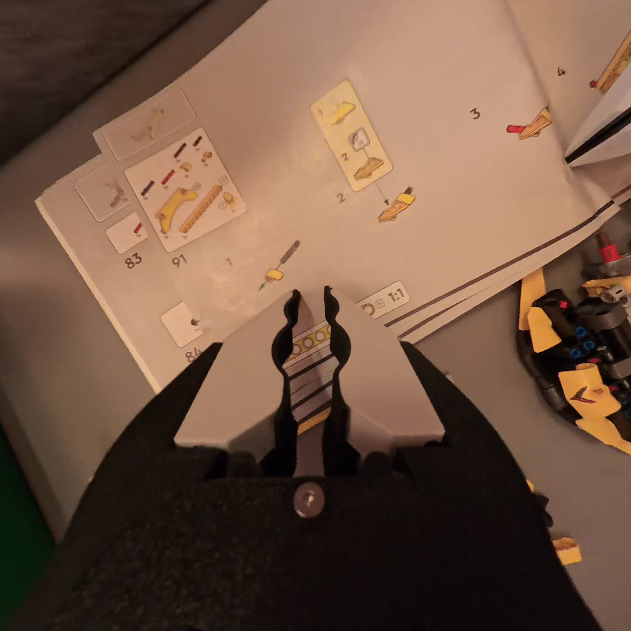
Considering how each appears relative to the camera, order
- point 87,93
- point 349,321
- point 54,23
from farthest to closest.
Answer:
point 87,93, point 54,23, point 349,321

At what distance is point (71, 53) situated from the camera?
5.45 inches

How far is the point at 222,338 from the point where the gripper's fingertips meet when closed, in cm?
6.2

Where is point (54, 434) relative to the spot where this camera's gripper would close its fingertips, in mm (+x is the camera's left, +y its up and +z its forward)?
(157, -86, 6)

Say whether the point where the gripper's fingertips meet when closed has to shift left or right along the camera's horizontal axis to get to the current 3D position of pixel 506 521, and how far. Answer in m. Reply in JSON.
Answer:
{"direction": "right", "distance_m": 0.036}

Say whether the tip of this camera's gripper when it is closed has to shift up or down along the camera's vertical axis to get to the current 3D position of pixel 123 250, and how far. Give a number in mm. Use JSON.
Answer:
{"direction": "up", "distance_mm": 25}

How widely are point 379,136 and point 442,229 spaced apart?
6.2 centimetres

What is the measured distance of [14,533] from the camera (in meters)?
0.142

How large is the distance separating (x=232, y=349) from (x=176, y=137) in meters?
0.145

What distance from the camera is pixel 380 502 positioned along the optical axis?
4.9cm

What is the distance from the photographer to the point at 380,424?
67 millimetres

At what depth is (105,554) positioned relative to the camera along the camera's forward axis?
4.3cm

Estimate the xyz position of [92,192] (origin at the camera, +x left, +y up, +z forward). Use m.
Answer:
(0.133, 0.073, 0.159)

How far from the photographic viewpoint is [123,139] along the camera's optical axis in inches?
6.24

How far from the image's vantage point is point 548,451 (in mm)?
157

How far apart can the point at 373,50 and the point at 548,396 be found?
21.6 centimetres

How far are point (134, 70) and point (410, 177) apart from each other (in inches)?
6.99

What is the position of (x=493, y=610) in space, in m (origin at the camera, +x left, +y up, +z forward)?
(-0.026, -0.042, 0.038)

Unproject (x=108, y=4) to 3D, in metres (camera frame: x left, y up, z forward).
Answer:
(0.104, 0.156, 0.133)

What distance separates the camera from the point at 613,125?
125 mm

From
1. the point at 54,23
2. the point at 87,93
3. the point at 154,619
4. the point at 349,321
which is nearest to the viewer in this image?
the point at 154,619

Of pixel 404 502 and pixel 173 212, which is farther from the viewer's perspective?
pixel 173 212

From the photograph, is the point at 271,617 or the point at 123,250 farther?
the point at 123,250

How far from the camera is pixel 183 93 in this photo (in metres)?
0.158

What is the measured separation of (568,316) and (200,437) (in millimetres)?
178

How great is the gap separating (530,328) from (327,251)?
4.68 inches

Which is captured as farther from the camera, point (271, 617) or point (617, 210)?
point (617, 210)
